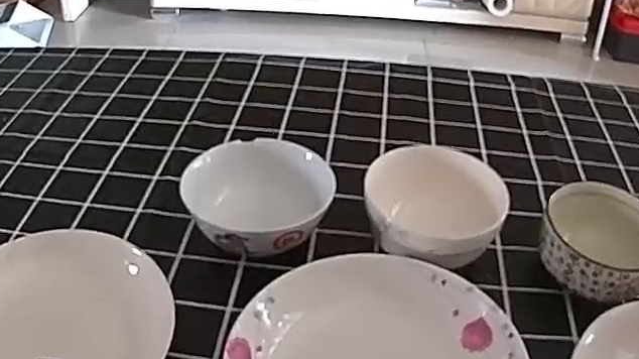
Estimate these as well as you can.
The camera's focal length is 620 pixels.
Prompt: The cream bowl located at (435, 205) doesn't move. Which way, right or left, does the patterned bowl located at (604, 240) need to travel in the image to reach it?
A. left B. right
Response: A

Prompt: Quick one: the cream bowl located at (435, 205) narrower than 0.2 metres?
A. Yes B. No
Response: A

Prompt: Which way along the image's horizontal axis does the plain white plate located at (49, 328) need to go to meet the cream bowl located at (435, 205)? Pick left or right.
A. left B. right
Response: B

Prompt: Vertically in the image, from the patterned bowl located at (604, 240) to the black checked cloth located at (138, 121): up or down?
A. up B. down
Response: A

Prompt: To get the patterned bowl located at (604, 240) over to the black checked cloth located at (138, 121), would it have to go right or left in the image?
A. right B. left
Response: B

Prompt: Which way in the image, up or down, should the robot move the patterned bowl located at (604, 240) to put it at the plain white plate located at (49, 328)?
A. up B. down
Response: B

